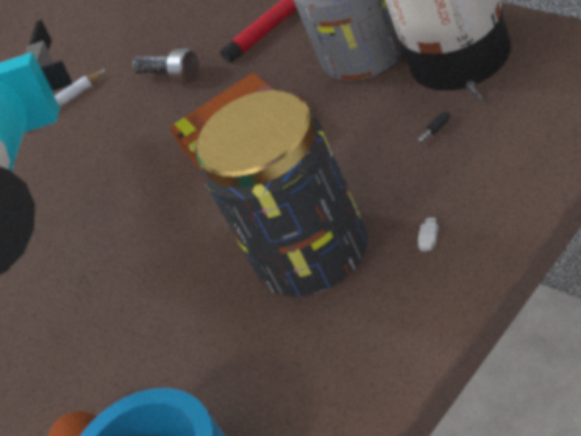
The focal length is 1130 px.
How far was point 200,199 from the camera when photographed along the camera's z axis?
0.937m

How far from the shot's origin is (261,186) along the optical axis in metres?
0.744

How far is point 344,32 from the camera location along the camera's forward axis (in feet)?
3.050

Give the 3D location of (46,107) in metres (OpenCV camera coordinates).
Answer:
(-0.184, -0.084, 0.878)

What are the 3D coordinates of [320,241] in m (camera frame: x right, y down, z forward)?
(0.021, 0.016, 0.783)

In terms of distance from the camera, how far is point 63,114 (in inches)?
42.87

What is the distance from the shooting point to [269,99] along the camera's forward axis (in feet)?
2.556

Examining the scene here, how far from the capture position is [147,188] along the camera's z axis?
0.971m

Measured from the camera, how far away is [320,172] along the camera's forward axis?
0.759m

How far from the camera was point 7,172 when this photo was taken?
725mm

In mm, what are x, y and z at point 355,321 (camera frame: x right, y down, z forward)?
(45, 72, 790)

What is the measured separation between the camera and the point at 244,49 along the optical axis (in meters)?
1.051
